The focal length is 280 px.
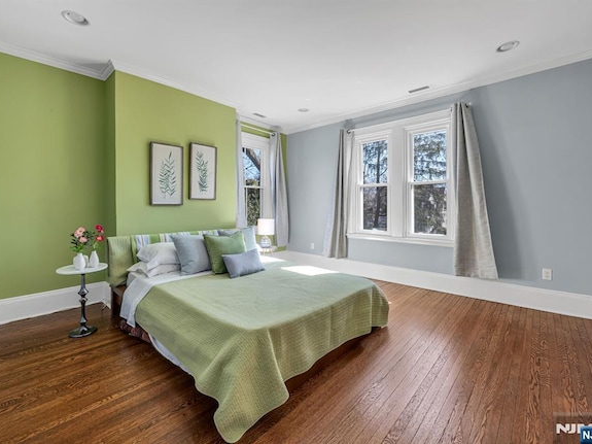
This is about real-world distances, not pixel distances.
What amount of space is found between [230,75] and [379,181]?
274 centimetres

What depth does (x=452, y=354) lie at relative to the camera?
2.30m

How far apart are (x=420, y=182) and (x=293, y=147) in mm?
2557

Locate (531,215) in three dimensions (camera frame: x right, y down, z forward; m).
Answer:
(2.75, -0.07, 3.32)

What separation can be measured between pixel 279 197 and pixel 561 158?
395 cm

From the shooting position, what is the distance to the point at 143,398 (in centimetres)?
172

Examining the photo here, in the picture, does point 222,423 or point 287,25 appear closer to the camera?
point 222,423

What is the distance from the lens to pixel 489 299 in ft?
11.8

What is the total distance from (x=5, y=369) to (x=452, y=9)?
14.4 ft

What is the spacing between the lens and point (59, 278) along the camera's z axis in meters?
3.10

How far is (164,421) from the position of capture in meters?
1.53

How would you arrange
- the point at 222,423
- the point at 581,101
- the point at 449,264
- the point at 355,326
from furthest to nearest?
the point at 449,264 → the point at 581,101 → the point at 355,326 → the point at 222,423

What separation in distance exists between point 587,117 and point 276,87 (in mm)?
3444

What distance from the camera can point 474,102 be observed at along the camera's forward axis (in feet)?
12.0

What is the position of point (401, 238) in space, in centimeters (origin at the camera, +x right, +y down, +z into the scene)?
(161, 25, 432)

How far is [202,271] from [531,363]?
2952 mm

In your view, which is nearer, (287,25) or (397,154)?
(287,25)

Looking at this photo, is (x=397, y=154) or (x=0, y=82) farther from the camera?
(x=397, y=154)

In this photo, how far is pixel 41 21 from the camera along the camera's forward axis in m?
2.34

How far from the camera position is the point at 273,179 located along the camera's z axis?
5.35 metres

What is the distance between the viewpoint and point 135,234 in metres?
3.28

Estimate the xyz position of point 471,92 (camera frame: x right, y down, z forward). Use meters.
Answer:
(2.27, -1.68, 3.67)

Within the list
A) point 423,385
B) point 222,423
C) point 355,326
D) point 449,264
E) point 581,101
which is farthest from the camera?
point 449,264
